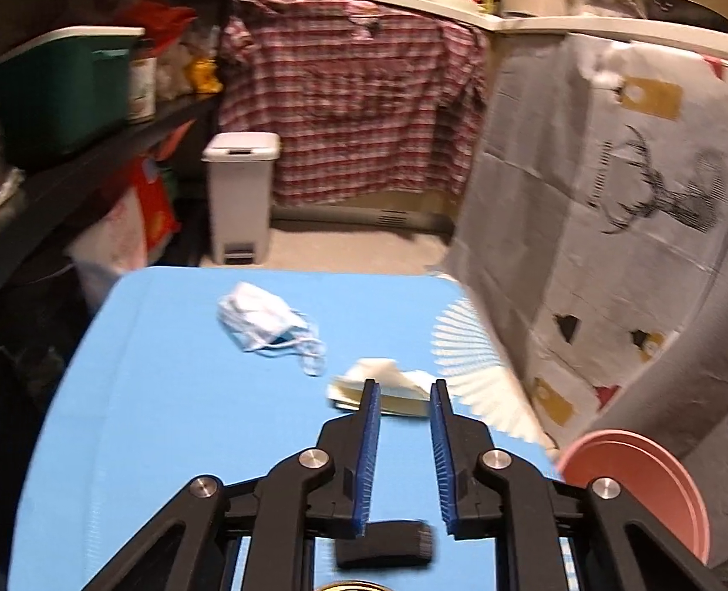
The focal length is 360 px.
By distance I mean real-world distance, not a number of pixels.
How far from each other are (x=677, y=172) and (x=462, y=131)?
782 millimetres

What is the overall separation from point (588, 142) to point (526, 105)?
33.0 centimetres

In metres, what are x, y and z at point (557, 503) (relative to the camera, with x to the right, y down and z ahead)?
(0.041, 0.046, 0.061)

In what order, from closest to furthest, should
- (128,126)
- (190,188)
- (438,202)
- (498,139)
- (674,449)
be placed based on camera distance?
(674,449)
(128,126)
(498,139)
(190,188)
(438,202)

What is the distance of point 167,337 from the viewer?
33.4 cm

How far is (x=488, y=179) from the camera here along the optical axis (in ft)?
3.130

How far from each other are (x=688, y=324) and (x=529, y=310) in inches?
15.77

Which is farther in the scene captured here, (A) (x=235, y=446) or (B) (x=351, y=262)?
(B) (x=351, y=262)

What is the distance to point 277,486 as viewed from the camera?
0.067 metres

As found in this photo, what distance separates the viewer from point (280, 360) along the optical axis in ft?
1.115

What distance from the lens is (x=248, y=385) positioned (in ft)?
1.011

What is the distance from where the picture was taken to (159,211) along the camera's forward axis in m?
0.721

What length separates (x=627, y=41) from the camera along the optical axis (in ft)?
1.328

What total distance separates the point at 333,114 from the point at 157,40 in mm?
604

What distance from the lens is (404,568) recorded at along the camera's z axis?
0.194 meters

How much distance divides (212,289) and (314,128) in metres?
0.772

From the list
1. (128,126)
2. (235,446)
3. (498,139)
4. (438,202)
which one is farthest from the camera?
(438,202)

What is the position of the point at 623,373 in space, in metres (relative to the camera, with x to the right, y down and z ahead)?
(0.436, 0.134, 0.488)

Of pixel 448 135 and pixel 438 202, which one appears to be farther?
pixel 438 202

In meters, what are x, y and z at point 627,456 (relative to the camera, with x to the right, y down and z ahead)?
(0.332, 0.210, 0.338)

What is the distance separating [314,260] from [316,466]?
1048 mm

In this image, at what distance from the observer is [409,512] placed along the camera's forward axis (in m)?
0.231

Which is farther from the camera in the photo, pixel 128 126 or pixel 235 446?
pixel 128 126
